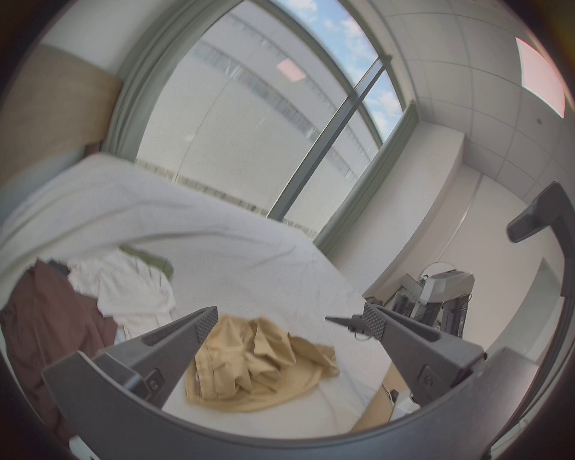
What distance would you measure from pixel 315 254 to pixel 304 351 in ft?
3.267

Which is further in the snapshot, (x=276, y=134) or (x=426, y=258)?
(x=426, y=258)

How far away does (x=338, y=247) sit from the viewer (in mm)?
2119

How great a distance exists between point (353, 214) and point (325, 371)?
6.152 ft

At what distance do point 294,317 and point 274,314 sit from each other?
8.6 cm

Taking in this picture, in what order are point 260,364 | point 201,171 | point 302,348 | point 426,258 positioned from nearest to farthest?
1. point 260,364
2. point 302,348
3. point 201,171
4. point 426,258

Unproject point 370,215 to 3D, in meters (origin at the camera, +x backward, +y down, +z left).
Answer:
(-1.946, -0.197, -1.136)

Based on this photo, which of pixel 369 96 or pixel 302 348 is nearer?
pixel 302 348

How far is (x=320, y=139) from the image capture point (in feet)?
4.623

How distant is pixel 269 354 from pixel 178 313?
242 mm

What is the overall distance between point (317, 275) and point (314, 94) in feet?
5.157

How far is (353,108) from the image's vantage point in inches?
49.35

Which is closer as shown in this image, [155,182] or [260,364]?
[260,364]

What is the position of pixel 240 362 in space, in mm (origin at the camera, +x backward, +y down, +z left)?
(-230, 248, 87)

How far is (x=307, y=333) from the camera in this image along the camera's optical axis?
0.495 meters

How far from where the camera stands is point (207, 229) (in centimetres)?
69.2

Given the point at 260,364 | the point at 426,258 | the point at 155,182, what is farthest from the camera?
the point at 426,258

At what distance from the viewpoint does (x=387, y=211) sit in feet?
6.002

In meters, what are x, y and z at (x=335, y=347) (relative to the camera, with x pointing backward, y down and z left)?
(-0.497, 0.452, -0.189)

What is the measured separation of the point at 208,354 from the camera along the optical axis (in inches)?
9.34

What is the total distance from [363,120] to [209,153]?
5.684ft

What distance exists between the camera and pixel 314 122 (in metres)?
1.318

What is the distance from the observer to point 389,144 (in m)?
1.603
